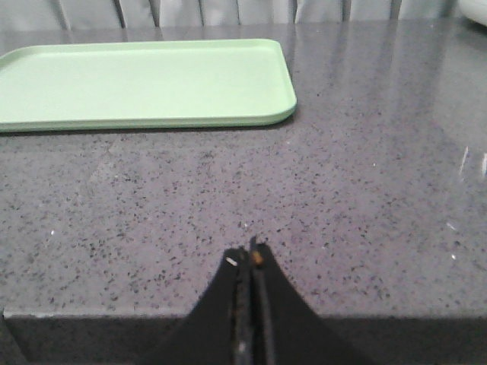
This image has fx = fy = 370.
<question>What does the arm have to do, in the gripper's frame, to bring its fingertips to the tray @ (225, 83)?</question>
<answer>Left 2.3 centimetres, up 1.8 centimetres and forward 33.8 centimetres.</answer>
